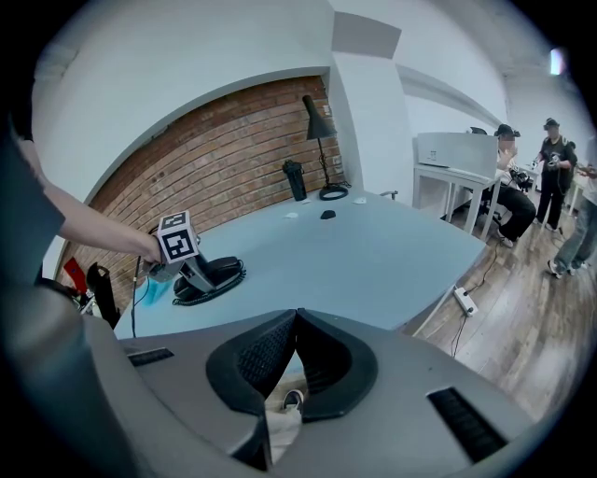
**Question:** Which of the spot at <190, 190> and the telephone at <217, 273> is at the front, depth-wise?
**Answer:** telephone at <217, 273>

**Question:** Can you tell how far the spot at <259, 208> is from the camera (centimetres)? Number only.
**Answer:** 81.8

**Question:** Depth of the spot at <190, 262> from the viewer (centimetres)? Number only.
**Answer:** 25.6

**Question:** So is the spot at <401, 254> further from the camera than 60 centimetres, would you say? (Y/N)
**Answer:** N

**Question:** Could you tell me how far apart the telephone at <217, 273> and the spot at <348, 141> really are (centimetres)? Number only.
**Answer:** 81.9

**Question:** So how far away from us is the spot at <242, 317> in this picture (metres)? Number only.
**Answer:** 0.236

